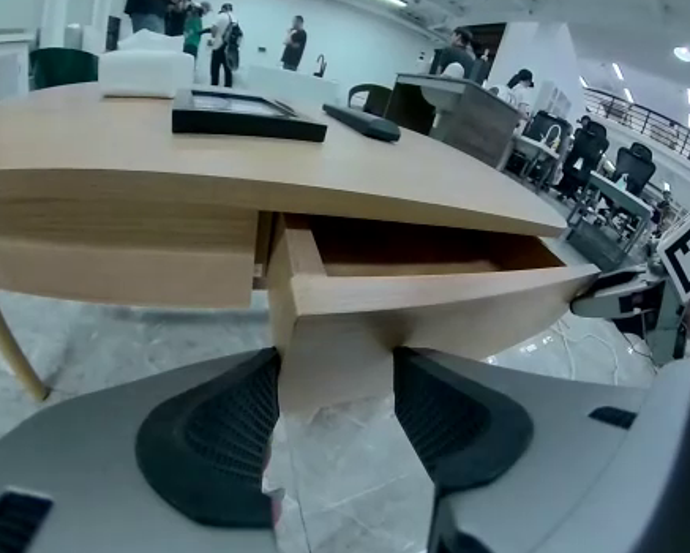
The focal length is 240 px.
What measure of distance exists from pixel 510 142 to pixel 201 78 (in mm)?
5606

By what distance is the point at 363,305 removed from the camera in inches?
3.45

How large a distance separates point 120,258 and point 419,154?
0.32 m

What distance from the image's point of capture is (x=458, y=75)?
2.917 ft

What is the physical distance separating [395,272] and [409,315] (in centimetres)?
14.9

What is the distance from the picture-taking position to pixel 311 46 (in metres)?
3.51

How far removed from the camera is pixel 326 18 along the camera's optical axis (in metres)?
3.10

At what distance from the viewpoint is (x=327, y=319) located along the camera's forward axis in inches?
3.28

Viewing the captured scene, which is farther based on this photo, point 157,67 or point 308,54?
point 308,54

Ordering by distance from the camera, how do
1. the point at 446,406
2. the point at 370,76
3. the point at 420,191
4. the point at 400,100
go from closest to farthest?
the point at 446,406, the point at 420,191, the point at 400,100, the point at 370,76

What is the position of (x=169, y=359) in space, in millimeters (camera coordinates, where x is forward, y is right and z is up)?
(414, -346, -180)

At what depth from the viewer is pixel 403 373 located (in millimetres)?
97

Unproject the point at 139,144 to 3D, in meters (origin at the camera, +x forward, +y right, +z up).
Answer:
(0.087, -0.107, 0.064)

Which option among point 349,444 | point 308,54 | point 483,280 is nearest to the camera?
point 483,280

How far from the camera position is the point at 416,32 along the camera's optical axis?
3.52 metres

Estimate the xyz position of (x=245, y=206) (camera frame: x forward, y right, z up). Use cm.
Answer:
(9.9, -4.5, 3.1)

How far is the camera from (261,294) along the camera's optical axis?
59.8 centimetres

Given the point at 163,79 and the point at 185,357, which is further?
the point at 185,357

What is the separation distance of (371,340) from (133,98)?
1.083 feet

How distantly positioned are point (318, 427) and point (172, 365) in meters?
0.30

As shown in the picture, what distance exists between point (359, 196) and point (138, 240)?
0.14 m

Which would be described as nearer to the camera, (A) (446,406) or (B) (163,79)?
(A) (446,406)

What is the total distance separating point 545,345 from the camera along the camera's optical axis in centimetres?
77.4
